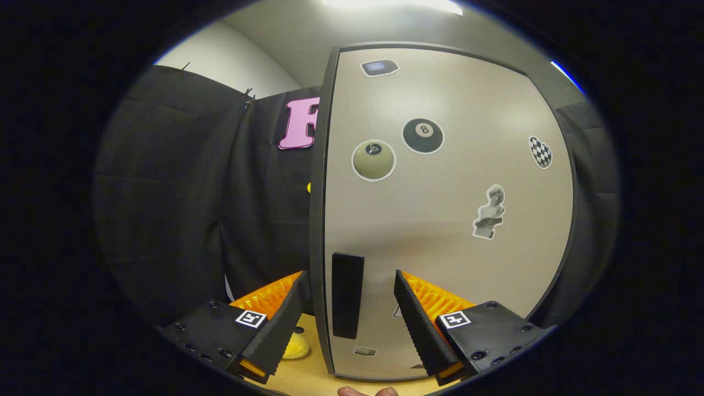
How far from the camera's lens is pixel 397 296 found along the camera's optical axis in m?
0.131

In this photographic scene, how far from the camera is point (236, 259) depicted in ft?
2.195

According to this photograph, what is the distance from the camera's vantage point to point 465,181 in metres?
0.154

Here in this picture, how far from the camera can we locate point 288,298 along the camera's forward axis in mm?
93

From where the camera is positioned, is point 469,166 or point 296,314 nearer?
point 296,314

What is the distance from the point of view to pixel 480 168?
5.88 inches

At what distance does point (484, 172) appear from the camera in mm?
148

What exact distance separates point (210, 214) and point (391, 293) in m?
0.898

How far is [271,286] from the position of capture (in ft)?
0.350

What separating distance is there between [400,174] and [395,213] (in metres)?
0.045

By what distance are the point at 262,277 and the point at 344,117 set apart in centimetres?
83.0

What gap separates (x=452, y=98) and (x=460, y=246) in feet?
0.637

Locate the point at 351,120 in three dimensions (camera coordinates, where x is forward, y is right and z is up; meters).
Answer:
(0.176, -0.002, 0.102)

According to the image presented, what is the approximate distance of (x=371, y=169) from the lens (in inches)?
6.82

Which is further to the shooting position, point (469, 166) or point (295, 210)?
point (295, 210)

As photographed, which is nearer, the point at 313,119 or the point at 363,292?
the point at 363,292

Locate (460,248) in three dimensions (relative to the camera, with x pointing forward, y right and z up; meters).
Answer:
(0.156, 0.114, -0.055)

